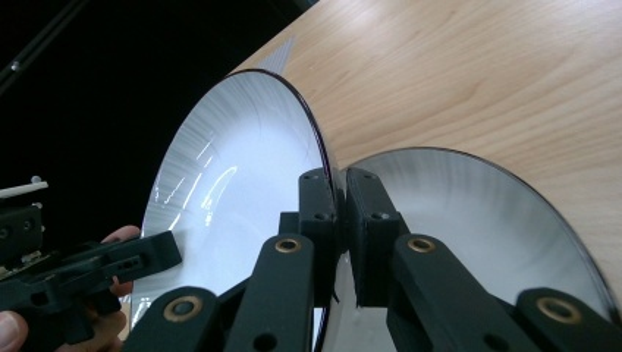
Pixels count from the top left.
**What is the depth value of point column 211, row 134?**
I'd estimate 0.205 meters.

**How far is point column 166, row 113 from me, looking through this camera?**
I'd say 1.332 meters.

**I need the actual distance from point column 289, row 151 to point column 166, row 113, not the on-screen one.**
Somewhere around 1.330 meters.

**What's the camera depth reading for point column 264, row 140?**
Approximately 0.184 meters.

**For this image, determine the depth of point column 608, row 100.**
Approximately 0.157 meters.

